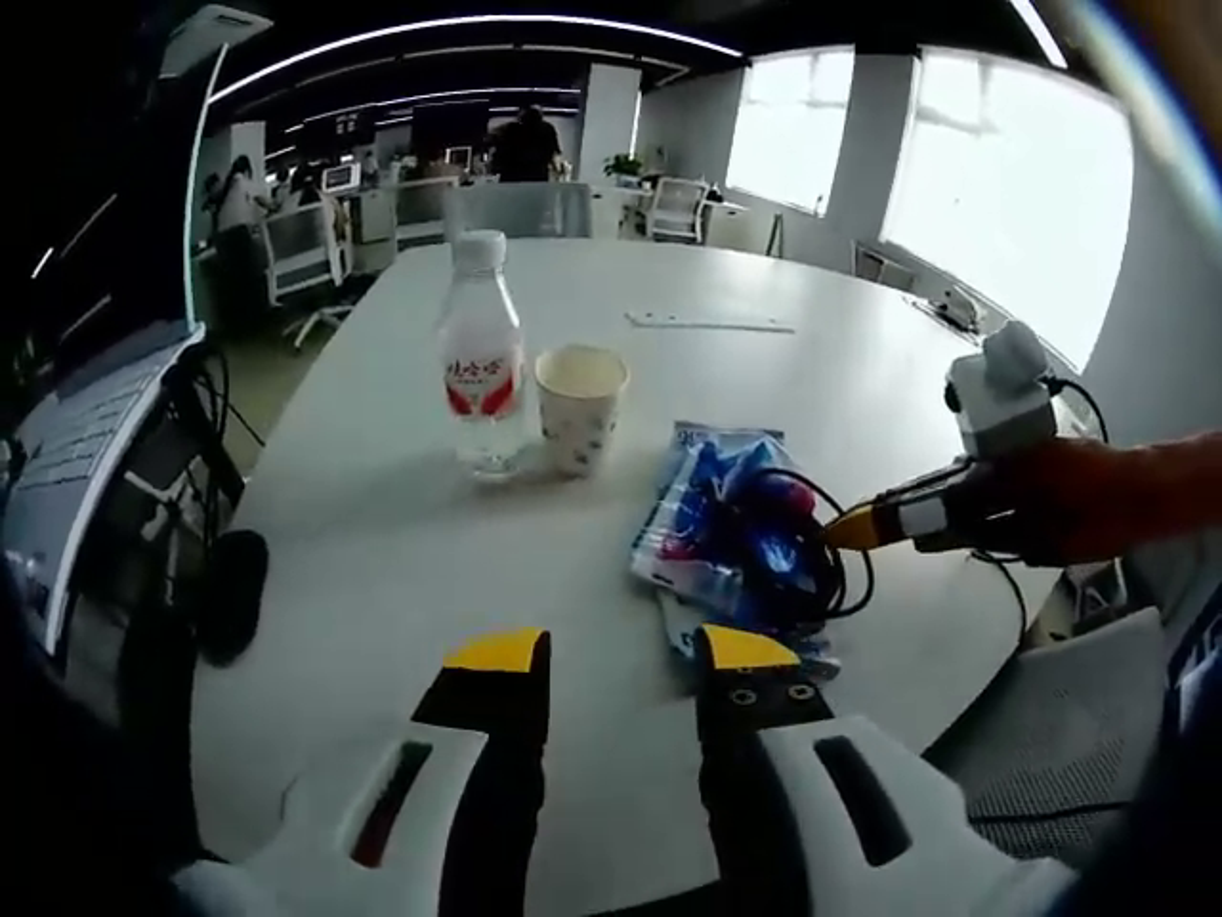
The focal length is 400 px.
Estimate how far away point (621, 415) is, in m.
0.375
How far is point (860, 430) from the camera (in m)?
0.413
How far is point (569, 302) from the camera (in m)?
0.582
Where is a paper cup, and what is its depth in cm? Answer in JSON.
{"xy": [583, 381], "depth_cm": 30.6}
